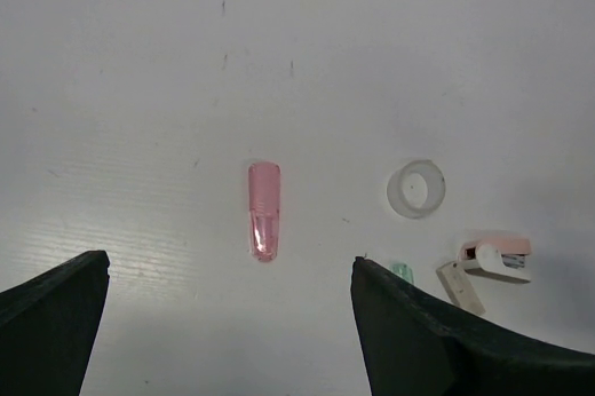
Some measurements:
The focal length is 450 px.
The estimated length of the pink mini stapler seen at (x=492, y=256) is 5.9 cm.
